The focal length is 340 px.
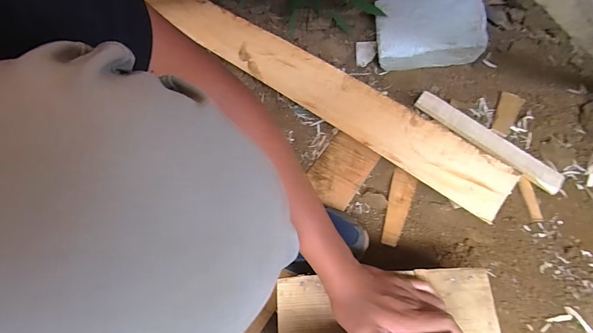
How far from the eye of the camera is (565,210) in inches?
22.58

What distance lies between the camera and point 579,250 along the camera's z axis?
20.97 inches

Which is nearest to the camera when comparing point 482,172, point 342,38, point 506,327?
point 506,327

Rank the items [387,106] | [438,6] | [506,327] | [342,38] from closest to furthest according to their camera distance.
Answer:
[506,327] < [387,106] < [438,6] < [342,38]

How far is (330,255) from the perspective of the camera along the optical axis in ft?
1.19

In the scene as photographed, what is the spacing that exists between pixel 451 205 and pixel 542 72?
35.3 centimetres

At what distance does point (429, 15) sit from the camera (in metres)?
0.65

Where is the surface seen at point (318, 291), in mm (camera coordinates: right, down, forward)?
(29, 162, 434)

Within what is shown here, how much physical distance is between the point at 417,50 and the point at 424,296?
452mm

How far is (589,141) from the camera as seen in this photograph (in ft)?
1.96

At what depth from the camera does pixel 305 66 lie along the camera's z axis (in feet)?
2.09

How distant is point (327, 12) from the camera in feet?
2.36

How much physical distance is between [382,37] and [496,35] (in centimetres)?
24.4

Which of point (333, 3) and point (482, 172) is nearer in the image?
point (482, 172)

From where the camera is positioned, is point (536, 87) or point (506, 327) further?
point (536, 87)

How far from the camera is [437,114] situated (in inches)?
24.25

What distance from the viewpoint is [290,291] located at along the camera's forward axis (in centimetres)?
43.7

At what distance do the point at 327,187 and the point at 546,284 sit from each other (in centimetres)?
36.0

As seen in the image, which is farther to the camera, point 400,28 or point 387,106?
point 400,28

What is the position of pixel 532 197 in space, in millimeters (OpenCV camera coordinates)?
(405, 53, 576)

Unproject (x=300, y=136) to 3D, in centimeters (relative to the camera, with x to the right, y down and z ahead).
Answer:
(0.7, -5.7, 64.2)

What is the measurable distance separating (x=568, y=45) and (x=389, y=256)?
1.860ft

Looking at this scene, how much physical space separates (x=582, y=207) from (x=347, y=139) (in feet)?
1.37
